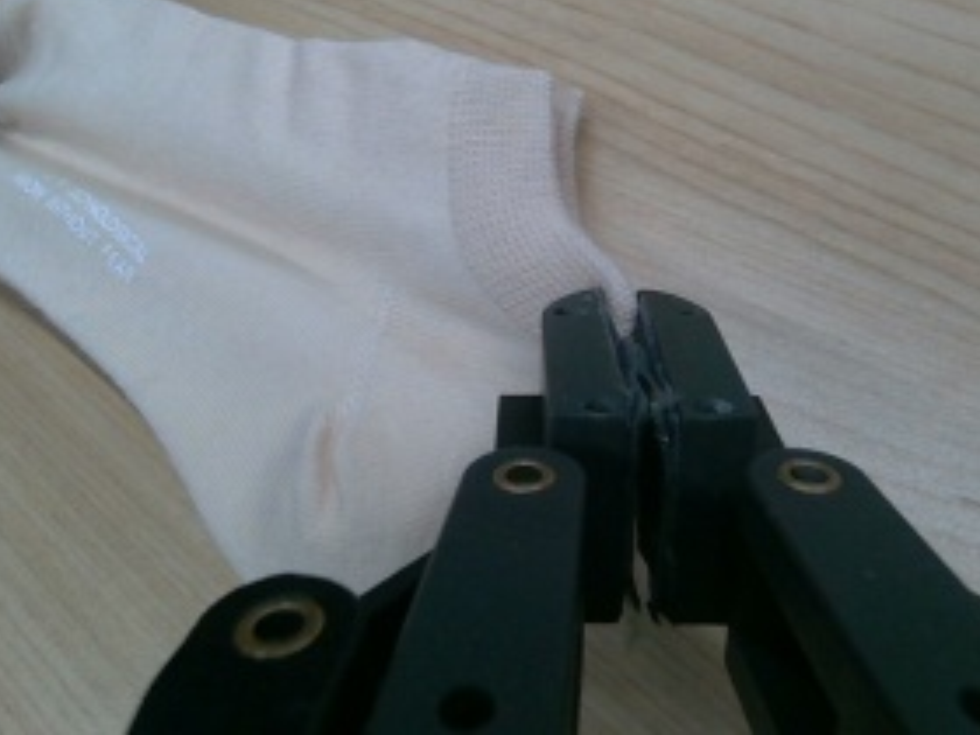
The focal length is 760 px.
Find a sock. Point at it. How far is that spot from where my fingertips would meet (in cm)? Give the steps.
Where the fingertips would meet: at (618, 358), depth ≈ 11.2 cm
Sock: at (267, 204), depth ≈ 13.9 cm
Ahead = object depth - fingertip depth = 13.9 - 11.2 = 2.7 cm
Right of the fingertips ≈ -6.2 cm
Down from the fingertips ≈ -2.7 cm
Distance = √(ahead² + right² + down²) = √(2.7² + (-6.2)² + (-2.7)²) = 7.3 cm
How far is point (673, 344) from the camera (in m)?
0.087
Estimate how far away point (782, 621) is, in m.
0.068
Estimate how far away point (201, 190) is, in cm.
15.0
